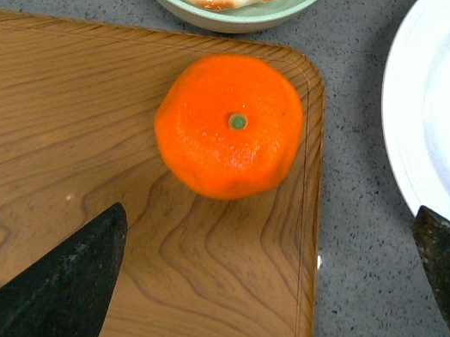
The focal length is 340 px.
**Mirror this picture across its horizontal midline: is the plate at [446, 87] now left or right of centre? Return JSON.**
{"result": "right"}

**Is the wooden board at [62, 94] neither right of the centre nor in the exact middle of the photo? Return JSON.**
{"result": "yes"}

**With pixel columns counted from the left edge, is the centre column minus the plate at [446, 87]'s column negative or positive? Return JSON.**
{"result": "negative"}

